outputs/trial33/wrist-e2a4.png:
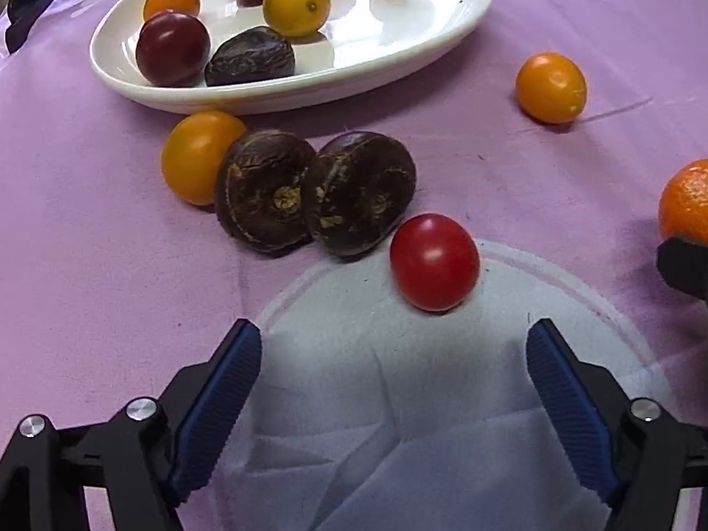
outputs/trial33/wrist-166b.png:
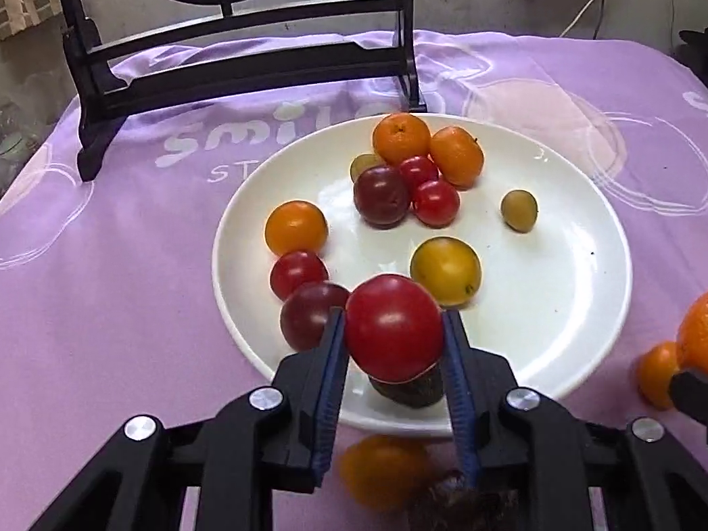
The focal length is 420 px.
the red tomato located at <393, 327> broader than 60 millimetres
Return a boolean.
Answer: false
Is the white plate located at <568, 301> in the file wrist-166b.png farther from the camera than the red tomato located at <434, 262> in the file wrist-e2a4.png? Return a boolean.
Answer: true
